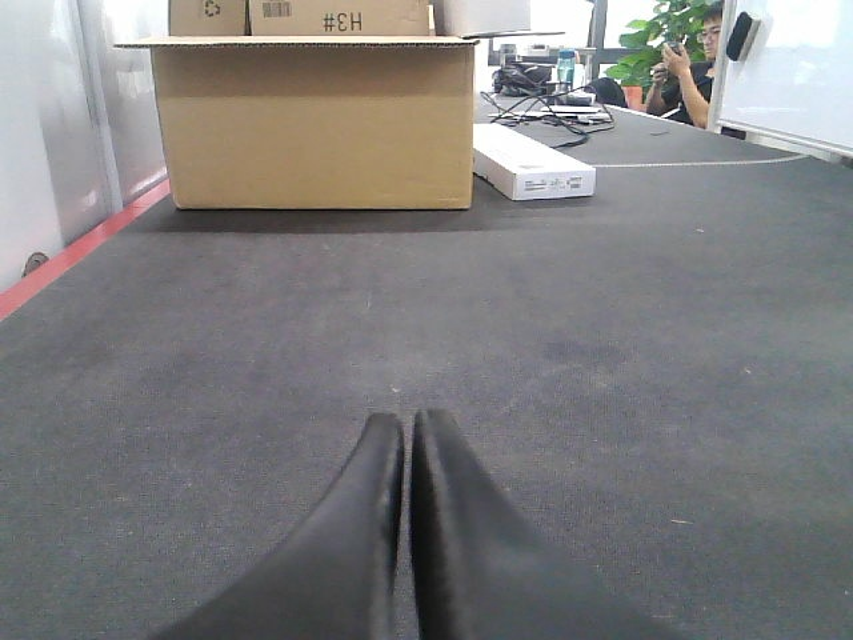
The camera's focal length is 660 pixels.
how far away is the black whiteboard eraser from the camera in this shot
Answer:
63.4 inches
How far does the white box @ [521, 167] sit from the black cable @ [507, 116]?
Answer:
42.7 inches
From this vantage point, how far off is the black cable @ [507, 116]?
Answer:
82.6 inches
